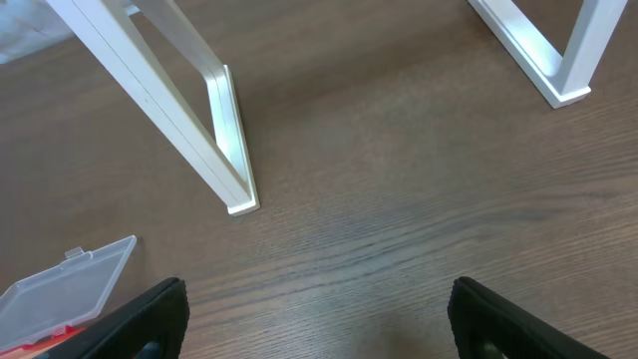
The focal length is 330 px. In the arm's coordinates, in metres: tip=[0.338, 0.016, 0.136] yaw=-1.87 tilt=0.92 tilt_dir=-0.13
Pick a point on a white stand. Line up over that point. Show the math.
White stand: pixel (96, 18)
Spot straight below the gripper: (363, 306)
Gap right in the image ~ -0.104 m
Gap up in the image ~ 0.114 m
Image right, in the arm's axes = (cos(yaw), sin(yaw)) = (cos(-1.87), sin(-1.87)) = (-0.295, -0.956)
Image up, in the arm's axes = (-sin(yaw), cos(yaw)) = (0.956, -0.295)
Move = gap right * image right + gap up * image up = -0.104 * (-0.295, -0.956) + 0.114 * (0.956, -0.295) = (0.140, 0.066) m
New position = tip + move = (0.338, 0.016) + (0.140, 0.066) = (0.478, 0.082) m
Length of the move = sqrt(0.140**2 + 0.066**2) = 0.155 m
Lined up before the move (within 0.02 m)? 0.155 >= 0.02, so no
